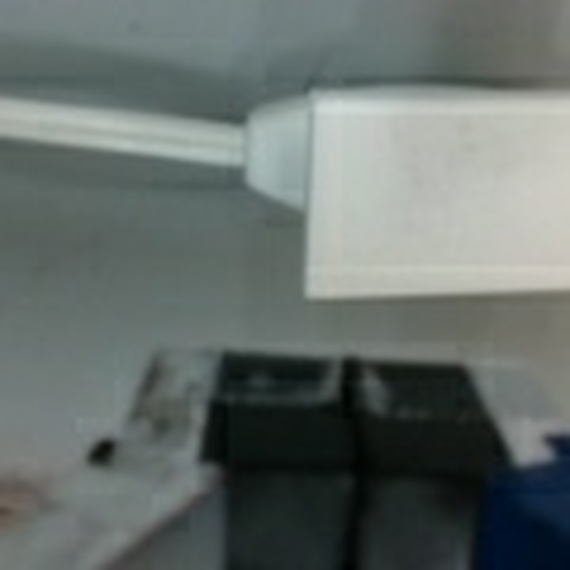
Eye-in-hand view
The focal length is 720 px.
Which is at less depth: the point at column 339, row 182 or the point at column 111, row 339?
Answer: the point at column 339, row 182
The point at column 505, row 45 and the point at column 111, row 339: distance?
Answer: 3.7 inches
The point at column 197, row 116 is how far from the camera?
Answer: 4.9 inches
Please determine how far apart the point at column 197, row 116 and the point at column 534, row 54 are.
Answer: 2.2 inches
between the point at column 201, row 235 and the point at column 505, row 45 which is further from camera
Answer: the point at column 201, row 235
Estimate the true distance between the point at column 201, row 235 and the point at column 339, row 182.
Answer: 1.6 inches
